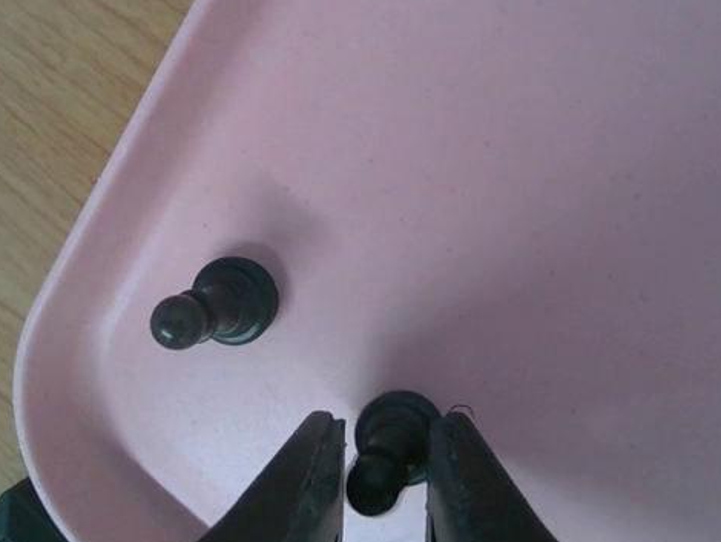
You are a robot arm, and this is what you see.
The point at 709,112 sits 8 centimeters from the camera.
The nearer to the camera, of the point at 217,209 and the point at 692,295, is the point at 692,295.
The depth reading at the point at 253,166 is 11 centimeters.
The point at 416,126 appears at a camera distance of 10 centimeters.
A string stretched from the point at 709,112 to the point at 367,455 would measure 7 centimeters.
